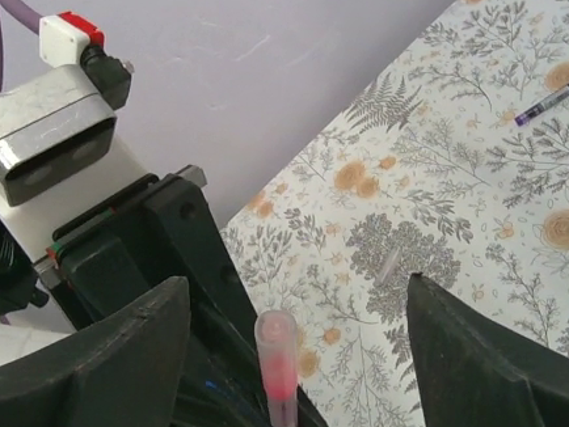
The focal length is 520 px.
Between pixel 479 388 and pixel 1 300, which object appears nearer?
pixel 479 388

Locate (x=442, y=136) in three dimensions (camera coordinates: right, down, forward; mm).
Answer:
(182, -88, 589)

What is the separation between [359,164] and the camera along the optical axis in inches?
25.77

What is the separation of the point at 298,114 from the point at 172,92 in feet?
0.609

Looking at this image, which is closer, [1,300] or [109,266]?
[109,266]

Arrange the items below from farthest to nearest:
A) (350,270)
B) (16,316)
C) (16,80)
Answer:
1. (16,316)
2. (16,80)
3. (350,270)

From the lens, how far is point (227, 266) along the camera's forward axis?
221mm

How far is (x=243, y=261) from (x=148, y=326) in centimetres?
59.9

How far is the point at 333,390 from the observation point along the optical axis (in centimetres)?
50.3

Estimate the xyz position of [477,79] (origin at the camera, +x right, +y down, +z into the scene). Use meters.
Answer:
(0.228, -0.158, 0.600)

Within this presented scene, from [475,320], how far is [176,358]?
7.3cm

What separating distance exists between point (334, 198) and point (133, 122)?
0.943ft

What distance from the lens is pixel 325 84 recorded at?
75.3cm

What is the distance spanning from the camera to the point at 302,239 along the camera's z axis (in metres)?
0.651

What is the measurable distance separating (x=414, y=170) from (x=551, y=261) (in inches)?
7.79

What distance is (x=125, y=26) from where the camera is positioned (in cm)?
62.8

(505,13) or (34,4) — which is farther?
(505,13)

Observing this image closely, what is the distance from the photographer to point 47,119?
164mm

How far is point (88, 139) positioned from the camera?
17.8cm

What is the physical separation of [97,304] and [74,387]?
0.406 ft

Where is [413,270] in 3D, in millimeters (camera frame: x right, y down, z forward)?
(131, 58, 517)

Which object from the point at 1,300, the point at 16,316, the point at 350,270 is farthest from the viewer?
the point at 16,316

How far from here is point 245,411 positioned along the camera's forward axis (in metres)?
0.204
